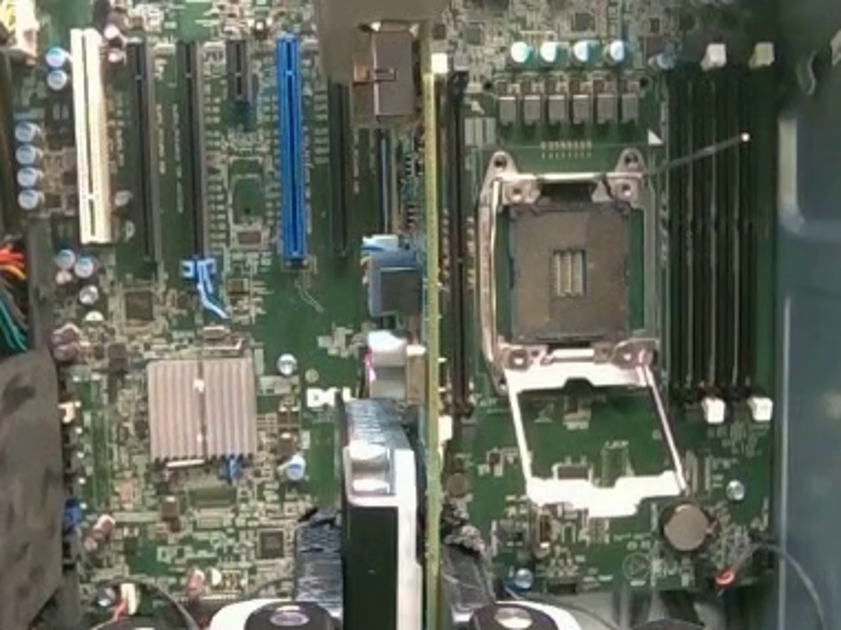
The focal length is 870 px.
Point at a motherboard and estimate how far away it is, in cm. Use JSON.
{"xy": [240, 228], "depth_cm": 36.9}
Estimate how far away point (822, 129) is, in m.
0.344
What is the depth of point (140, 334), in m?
0.371
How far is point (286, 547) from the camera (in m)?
0.379
